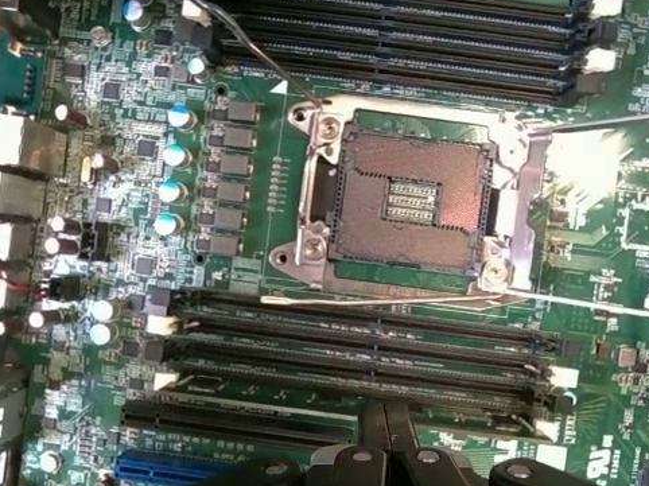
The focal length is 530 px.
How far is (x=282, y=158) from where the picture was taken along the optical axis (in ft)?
0.686

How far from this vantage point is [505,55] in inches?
7.99

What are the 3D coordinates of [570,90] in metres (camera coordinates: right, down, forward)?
(0.089, -0.055, 0.190)

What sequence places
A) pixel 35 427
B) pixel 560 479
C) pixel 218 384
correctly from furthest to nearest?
pixel 35 427, pixel 218 384, pixel 560 479

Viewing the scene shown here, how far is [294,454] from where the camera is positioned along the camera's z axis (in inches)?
8.03

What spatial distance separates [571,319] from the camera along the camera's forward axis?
0.661 ft

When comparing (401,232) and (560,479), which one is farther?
(401,232)

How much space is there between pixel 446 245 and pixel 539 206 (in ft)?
0.123

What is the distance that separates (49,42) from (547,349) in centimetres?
22.5

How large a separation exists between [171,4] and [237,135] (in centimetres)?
6.0

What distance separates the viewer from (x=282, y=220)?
8.21 inches

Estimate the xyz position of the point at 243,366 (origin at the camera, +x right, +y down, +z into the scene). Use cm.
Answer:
(-3.1, 4.8, 20.4)

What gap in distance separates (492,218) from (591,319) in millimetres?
56

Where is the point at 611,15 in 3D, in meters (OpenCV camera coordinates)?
(0.103, -0.082, 0.189)

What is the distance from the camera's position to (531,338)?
19.8 centimetres

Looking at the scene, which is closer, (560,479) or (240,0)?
(560,479)

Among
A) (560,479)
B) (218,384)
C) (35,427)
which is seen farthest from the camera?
(35,427)

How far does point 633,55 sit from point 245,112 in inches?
5.97

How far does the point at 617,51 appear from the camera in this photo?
20.3cm

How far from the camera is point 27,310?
0.698ft

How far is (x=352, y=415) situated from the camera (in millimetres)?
199

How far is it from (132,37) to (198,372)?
0.134m
